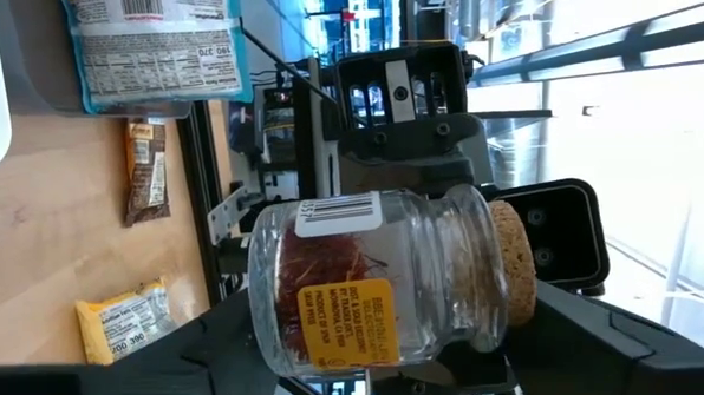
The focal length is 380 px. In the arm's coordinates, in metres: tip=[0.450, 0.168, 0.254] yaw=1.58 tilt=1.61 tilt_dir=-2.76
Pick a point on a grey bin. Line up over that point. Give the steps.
Grey bin: at (39, 67)
Where the gripper would land: left of the image
Error right in the image ≈ -0.159 m (as if seen from straight overhead; perspective puts the point's pixel right of the landing spot)
Error up in the image ≈ 0.178 m
Image right, in the arm's axes = (cos(yaw), sin(yaw)) = (cos(1.58), sin(1.58)) = (-0.009, 1.000)
Image up, in the arm's axes = (-sin(yaw), cos(yaw)) = (-1.000, -0.009)
Move = error right · image right + error up · image up = -0.159 · (-0.009, 1.000) + 0.178 · (-1.000, -0.009) = (-0.177, -0.161) m
Goal = tip + move = (0.450, 0.168) + (-0.177, -0.161) = (0.273, 0.007) m
Length of the move = √((-0.177)² + (-0.161)²) = 0.239 m
Lined up before the move (within 0.02 m)? 0.239 ≥ 0.02, so no
